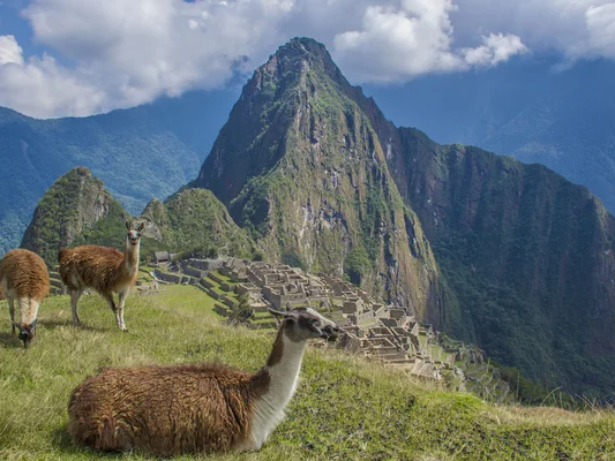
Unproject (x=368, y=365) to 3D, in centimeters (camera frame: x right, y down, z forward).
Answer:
(90, 200, 661)

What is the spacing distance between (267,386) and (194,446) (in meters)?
0.71

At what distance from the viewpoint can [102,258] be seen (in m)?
8.01

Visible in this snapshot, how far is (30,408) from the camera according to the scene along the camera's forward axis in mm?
3614

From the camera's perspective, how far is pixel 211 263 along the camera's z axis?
5264cm

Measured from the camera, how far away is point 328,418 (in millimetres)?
4281

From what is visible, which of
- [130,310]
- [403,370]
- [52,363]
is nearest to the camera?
[52,363]

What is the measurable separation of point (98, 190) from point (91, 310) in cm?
7814

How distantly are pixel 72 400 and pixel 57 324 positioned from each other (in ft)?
16.1

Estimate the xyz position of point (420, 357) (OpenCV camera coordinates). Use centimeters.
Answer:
(672, 759, 2669)

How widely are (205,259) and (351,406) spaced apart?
53.0 metres

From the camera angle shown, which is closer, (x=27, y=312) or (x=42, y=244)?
(x=27, y=312)

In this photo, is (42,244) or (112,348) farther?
(42,244)

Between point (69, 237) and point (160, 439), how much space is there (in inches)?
3122

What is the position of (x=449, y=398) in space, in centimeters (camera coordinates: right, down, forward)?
(169, 200, 534)

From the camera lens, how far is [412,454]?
3696 mm

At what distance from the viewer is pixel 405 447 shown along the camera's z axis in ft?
12.6

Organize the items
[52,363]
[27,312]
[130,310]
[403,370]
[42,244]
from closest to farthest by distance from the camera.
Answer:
1. [52,363]
2. [27,312]
3. [403,370]
4. [130,310]
5. [42,244]

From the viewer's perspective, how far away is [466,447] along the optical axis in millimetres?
3924

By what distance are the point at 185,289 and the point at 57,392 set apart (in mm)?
37092

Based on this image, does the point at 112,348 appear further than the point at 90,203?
No

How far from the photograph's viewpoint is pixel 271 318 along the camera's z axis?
25208mm

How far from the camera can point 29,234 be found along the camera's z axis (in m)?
72.6
